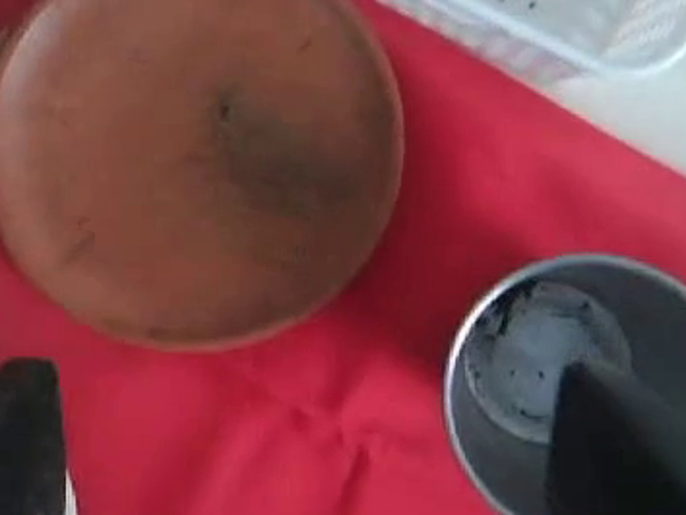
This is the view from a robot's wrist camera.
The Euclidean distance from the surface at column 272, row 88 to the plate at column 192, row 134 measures 0.03 metres.
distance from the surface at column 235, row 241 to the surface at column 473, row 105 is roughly 0.10 metres
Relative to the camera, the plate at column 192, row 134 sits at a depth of 0.34 metres.
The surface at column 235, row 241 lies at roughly 0.34 metres from the camera.
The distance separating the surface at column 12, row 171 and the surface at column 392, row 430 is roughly 0.16 metres.
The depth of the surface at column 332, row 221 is 0.33 metres.
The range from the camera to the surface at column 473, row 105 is 0.33 metres.
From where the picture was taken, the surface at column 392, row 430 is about 0.34 metres away.
